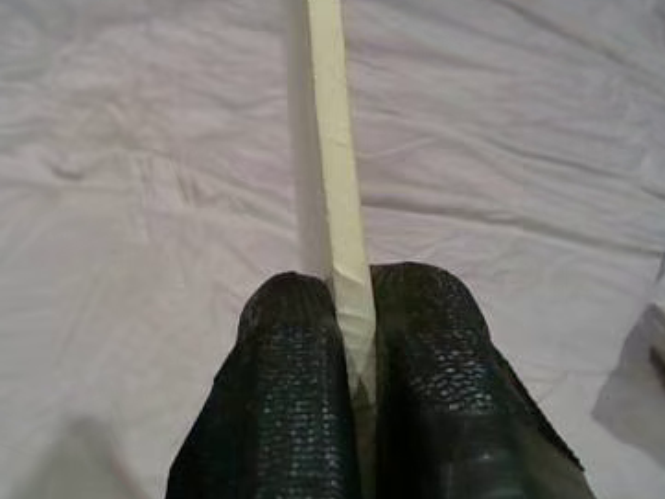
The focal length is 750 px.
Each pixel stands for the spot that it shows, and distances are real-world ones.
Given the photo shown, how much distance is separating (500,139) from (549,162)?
0.06 meters

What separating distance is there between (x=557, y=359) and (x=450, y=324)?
0.44 meters

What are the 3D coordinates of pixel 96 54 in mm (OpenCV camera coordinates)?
(-251, -208, 779)

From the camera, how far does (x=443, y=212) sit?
615 mm

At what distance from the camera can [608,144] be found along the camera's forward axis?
739 millimetres

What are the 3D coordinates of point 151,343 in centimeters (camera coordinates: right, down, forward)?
(-11.3, 5.9, 46.1)

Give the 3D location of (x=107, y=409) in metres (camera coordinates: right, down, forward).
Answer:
(-0.128, 0.091, 0.418)

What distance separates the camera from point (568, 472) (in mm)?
64

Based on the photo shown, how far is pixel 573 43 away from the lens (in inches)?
36.08

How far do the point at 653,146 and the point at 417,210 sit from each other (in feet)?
0.91

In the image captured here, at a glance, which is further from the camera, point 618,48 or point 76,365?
point 618,48

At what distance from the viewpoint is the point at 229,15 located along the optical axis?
0.88 meters

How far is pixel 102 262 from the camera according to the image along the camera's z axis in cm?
51.6

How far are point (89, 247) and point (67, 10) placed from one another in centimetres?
46.1

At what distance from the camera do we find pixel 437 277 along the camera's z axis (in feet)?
0.27

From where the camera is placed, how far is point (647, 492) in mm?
440

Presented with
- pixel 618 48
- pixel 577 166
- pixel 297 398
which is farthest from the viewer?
pixel 618 48

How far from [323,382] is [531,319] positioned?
1.561ft

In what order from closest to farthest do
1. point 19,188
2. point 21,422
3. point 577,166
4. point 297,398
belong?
point 297,398, point 21,422, point 19,188, point 577,166

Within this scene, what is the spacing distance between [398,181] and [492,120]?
0.17 metres

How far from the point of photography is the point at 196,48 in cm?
80.6

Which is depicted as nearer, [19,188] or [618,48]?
[19,188]

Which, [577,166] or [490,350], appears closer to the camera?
[490,350]
